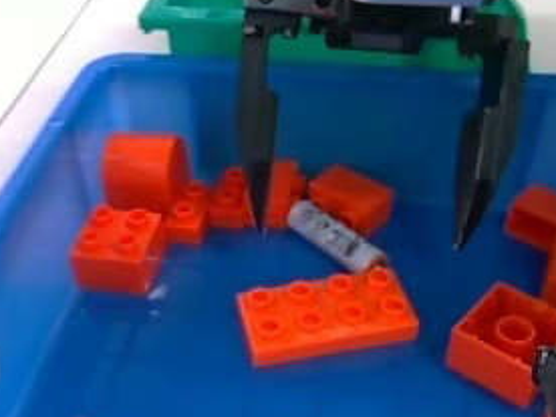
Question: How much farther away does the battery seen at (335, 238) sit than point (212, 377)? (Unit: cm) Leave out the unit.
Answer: 4.4

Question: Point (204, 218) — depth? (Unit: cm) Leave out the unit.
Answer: 33.3

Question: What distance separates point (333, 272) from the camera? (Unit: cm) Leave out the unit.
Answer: 31.7

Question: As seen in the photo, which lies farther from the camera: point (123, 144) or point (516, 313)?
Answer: point (123, 144)

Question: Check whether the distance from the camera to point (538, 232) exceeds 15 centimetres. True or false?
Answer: true

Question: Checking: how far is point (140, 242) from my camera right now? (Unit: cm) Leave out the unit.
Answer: 30.7

